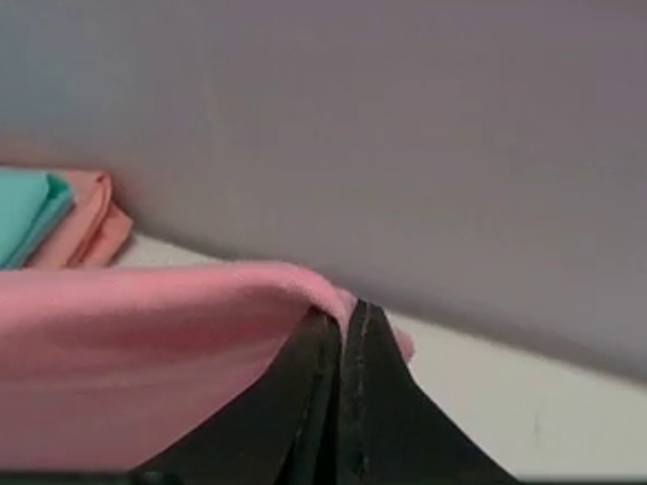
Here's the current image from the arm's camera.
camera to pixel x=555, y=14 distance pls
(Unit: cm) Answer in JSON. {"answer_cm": 52.2}
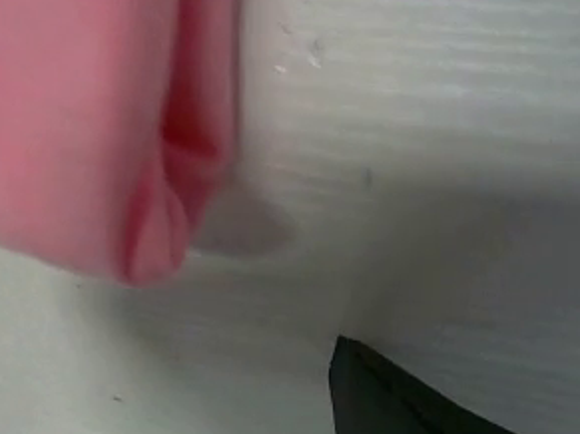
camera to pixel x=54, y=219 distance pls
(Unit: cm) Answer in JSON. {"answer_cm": 13.2}
